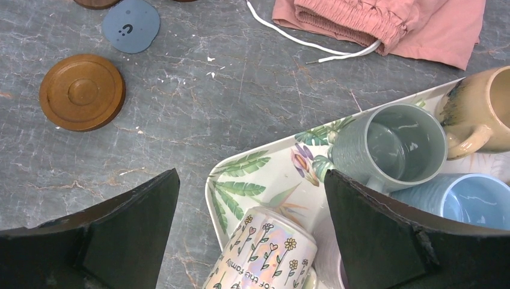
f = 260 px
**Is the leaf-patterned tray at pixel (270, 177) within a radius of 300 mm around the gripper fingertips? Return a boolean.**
True

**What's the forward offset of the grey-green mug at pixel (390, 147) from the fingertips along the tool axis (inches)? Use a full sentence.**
In the pointing direction, the distance still to close between the jaws and the grey-green mug at pixel (390, 147) is 5.3 in.

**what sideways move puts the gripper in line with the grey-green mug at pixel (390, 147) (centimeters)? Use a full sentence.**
In the left-right direction, the grey-green mug at pixel (390, 147) is displaced from the claw by 18.5 cm to the right.

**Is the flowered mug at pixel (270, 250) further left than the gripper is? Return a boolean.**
False

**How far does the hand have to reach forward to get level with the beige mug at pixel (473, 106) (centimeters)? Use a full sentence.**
The gripper's remaining advance to be level with the beige mug at pixel (473, 106) is 13.9 cm.

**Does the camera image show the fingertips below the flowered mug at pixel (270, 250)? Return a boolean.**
False.

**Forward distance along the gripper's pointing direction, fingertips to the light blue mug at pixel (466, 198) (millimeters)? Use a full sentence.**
Ignoring sideways offset, the light blue mug at pixel (466, 198) is ahead of the fingertips along the approach axis by 70 mm.

